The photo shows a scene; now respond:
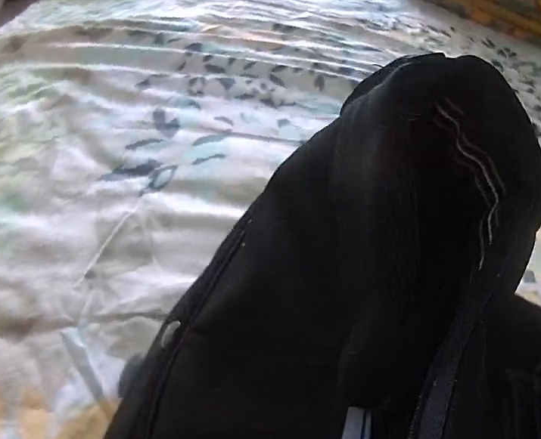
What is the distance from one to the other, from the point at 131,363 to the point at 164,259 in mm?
84

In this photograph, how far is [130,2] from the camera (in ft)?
2.353

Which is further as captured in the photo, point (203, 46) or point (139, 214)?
point (203, 46)

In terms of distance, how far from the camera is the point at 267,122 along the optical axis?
18.41 inches

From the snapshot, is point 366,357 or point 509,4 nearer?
point 366,357

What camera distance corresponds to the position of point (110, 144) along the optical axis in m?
0.422

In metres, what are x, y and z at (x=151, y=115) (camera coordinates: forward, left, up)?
(0.461, 0.124, 0.107)

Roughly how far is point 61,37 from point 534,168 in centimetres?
66.4

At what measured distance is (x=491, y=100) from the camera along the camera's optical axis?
113mm

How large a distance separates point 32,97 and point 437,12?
2.790ft

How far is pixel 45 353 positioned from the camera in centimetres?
25.1

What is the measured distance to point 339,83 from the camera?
21.35 inches

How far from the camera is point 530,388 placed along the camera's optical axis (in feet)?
0.779

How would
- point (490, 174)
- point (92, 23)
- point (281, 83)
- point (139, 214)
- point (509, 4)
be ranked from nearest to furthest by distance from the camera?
point (490, 174)
point (139, 214)
point (281, 83)
point (92, 23)
point (509, 4)

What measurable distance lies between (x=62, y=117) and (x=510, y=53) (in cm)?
85.5

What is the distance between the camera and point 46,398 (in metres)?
0.229

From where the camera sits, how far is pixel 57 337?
0.260m

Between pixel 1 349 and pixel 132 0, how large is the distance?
661mm

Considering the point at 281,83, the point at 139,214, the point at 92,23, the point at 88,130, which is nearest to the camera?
the point at 139,214

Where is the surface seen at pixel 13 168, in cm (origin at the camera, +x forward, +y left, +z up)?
(38.8, 24.2, 5.7)

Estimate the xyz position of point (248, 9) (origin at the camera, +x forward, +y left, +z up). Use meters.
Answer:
(0.728, 0.054, 0.349)

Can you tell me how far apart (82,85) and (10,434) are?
0.397 m

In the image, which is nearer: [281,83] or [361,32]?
[281,83]
